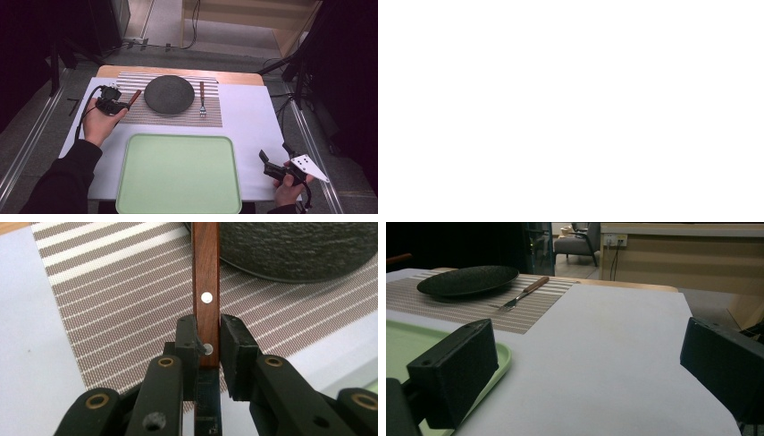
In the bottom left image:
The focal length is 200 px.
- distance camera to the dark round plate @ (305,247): 0.194 m
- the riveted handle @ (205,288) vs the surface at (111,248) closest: the riveted handle @ (205,288)
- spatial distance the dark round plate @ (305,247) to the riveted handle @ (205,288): 0.157 m
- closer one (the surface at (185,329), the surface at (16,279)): the surface at (185,329)
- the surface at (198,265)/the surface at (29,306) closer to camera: the surface at (198,265)
